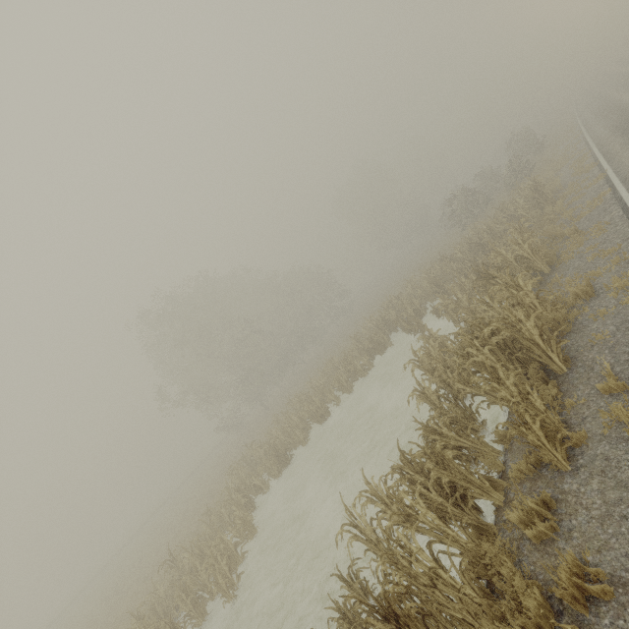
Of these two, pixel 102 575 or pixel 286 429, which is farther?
pixel 102 575

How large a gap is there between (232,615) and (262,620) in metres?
1.96

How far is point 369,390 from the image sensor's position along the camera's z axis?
17.6 meters

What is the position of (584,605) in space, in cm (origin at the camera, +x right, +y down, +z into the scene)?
(304, 329, 355)

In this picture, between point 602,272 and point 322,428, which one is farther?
point 322,428

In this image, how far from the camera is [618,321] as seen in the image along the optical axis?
6555 mm

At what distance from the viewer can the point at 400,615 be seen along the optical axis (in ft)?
12.3

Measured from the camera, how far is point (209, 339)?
103ft

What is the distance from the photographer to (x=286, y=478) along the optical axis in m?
16.7

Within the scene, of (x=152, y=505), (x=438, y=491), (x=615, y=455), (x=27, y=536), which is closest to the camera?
(x=615, y=455)

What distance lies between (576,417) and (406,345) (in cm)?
1302

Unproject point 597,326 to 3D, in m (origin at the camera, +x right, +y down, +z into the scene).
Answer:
(6.22, 0.27, 6.93)

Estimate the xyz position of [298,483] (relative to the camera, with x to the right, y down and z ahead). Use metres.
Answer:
(-0.78, 8.15, 15.21)

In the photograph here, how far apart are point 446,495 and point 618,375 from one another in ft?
12.3

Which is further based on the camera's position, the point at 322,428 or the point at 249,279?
the point at 249,279

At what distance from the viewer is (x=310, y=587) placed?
873cm

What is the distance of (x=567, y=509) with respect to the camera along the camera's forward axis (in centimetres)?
452

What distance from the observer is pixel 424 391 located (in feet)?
29.8

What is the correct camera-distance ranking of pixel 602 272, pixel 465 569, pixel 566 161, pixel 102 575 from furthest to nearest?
pixel 102 575, pixel 566 161, pixel 602 272, pixel 465 569
